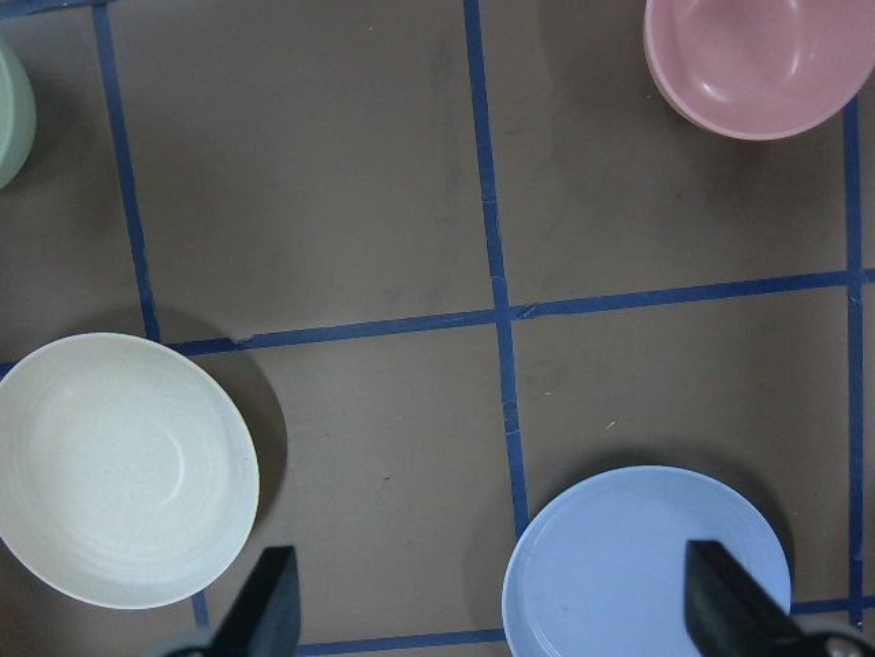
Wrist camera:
Ignoring sideways offset, the pink plate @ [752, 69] is ahead of the fingertips along the tool axis by 0.261 m.
From the wrist cam's viewpoint, getting the tool on the pink plate means going up.
Relative to the gripper, the pink plate is on the right.
